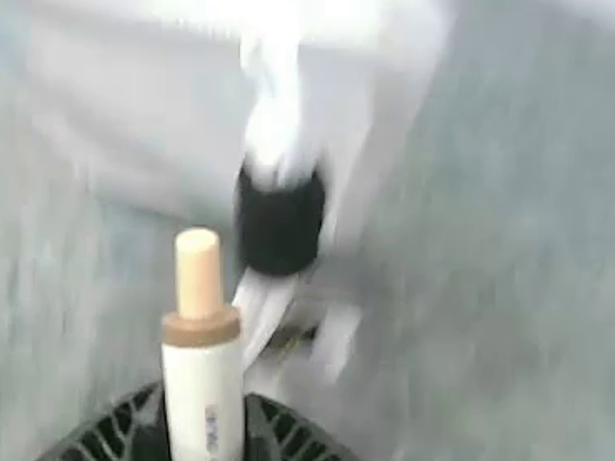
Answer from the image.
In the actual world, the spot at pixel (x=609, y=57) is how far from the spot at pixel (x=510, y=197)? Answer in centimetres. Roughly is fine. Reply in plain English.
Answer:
Approximately 12 cm.
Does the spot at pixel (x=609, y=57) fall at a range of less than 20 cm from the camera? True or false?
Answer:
False
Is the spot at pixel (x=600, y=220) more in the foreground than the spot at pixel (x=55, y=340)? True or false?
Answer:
False
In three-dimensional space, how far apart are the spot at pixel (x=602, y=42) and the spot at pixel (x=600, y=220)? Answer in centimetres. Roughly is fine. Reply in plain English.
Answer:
My estimate is 13 cm.
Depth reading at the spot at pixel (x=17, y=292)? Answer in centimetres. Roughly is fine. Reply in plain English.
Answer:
Close to 31 cm.
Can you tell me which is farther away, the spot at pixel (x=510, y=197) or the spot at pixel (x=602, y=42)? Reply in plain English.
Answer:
My answer is the spot at pixel (x=602, y=42).
